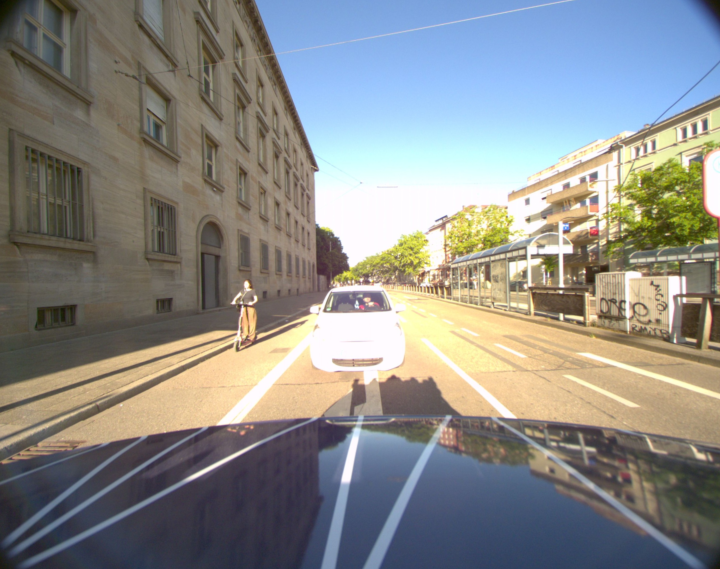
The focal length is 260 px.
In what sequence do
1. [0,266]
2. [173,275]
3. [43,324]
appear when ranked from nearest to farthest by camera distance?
[0,266], [43,324], [173,275]

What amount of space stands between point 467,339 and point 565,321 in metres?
4.42

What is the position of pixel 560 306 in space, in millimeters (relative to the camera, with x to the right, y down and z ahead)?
(6202, 674, 7954)

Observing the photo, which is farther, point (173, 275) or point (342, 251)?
point (342, 251)

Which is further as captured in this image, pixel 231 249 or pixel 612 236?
pixel 612 236

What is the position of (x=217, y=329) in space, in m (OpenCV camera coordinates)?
(-4.96, 1.57, 9.02)

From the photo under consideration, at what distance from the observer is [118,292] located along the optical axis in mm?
7945

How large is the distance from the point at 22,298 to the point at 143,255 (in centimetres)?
337

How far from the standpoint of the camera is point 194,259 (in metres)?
11.5

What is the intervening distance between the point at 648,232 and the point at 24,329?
36.7m

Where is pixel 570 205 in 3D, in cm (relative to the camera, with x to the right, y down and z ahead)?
(2855, -1067, 3506)

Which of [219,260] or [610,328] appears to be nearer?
[610,328]

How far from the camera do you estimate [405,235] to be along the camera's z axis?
6736 cm

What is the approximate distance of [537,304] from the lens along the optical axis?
912 centimetres

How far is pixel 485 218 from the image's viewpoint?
45.5 m

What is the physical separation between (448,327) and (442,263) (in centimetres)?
5802

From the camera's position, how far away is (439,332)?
829cm

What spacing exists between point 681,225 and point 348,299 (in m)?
27.0

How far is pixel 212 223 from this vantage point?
13.0 metres

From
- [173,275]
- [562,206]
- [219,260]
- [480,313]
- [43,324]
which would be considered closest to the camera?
[43,324]

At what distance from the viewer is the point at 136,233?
8608mm

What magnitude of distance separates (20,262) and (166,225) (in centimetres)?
484

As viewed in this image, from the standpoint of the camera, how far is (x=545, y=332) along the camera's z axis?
7690 mm
